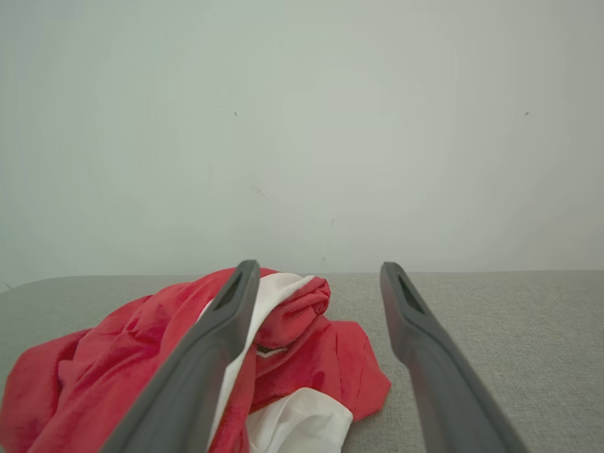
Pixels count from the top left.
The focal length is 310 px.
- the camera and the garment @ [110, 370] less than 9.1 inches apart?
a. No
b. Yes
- b
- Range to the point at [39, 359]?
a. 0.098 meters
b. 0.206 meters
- b
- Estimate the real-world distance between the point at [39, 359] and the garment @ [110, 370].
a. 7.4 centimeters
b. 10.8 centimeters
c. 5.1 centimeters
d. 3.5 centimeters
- a
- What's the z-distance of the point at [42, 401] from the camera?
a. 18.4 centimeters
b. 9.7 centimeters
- a
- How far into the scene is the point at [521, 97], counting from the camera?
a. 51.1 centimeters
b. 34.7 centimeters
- a
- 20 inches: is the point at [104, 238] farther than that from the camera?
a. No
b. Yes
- b
